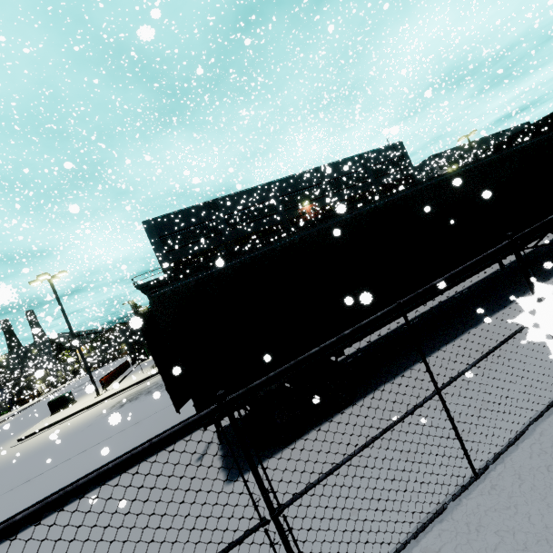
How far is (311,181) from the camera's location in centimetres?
4059

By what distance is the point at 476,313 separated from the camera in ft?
27.4

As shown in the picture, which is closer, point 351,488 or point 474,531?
point 474,531

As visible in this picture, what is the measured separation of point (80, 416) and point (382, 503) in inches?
853

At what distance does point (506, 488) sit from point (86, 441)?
1451cm

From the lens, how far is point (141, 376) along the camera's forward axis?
23018 millimetres

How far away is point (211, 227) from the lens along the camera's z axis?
117 ft

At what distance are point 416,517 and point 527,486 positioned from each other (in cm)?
109

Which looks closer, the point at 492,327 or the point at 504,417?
the point at 504,417

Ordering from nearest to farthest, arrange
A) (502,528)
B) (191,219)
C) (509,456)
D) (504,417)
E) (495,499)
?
(502,528) < (495,499) < (509,456) < (504,417) < (191,219)

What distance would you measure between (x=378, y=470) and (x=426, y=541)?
49.0 inches

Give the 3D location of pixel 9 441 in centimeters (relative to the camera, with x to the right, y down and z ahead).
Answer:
(-1935, 1188, 2118)

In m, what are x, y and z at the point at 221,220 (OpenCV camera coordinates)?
(-6.88, -7.12, 35.85)

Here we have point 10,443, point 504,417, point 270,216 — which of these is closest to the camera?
point 504,417

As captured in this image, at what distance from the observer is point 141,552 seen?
190 inches

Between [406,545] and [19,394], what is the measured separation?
89.9 metres

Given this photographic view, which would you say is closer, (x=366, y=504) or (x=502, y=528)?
(x=502, y=528)

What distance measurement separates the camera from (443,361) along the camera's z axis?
21.5ft

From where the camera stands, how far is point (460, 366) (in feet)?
20.0

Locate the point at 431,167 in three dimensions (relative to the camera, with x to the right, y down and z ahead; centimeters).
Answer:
(3779, -2685, 7050)

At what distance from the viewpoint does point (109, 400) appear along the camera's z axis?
780 inches

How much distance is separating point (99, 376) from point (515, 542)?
57776 millimetres
